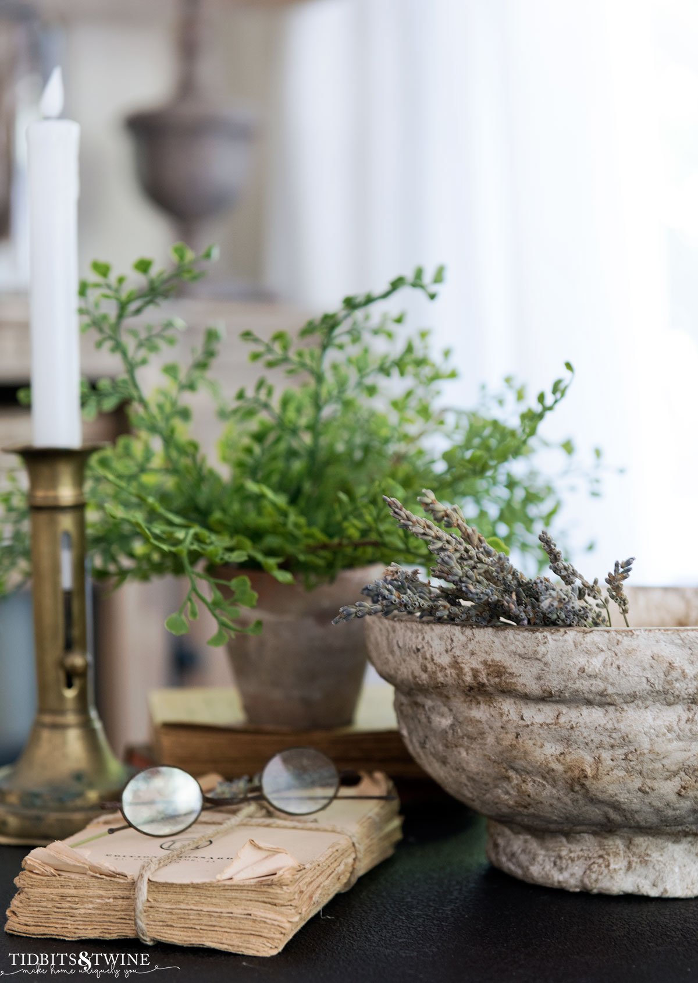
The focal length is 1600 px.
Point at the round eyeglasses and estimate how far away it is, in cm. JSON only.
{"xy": [273, 787], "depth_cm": 80.0}
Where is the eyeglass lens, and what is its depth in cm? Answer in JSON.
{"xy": [161, 801], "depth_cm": 77.1}
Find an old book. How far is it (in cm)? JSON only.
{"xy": [206, 878], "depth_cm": 69.8}
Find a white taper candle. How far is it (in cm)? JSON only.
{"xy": [53, 272], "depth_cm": 86.5}
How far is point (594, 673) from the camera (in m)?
0.69
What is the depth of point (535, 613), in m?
0.71
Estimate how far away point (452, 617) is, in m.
0.73
